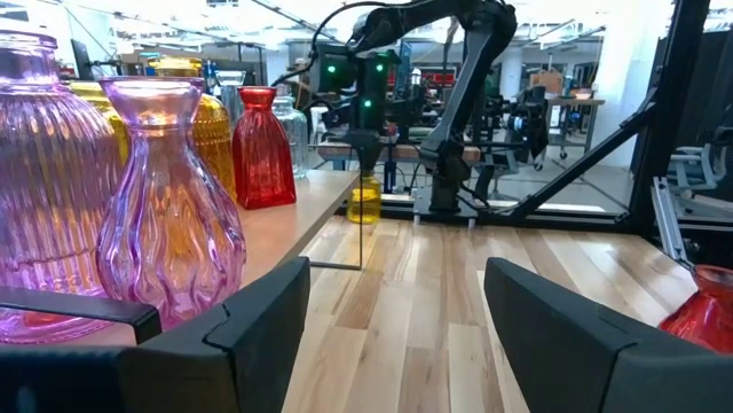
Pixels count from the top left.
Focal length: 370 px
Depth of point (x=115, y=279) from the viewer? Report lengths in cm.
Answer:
15.2
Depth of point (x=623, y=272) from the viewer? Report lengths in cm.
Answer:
55.0
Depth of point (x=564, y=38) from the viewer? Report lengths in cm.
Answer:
465.5
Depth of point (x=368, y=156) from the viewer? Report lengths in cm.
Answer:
63.1
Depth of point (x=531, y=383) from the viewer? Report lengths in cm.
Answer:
8.3
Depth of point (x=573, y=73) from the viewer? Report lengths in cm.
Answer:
481.6
